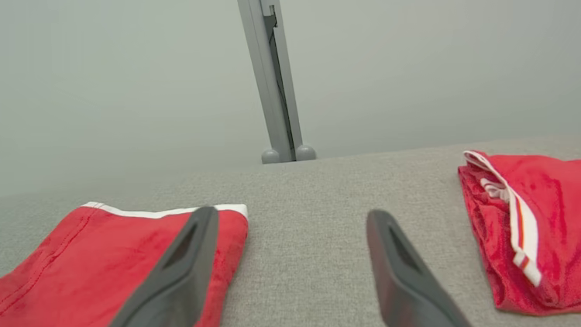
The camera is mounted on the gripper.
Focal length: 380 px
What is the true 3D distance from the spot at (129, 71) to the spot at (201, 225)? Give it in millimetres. 706 millimetres
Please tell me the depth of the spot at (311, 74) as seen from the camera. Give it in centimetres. 69.0 centimetres
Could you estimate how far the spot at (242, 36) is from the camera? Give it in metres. 0.667 metres
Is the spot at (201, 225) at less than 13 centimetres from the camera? Yes
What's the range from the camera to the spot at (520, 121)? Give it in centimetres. 67.9 centimetres
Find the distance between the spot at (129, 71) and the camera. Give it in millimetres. 720 millimetres
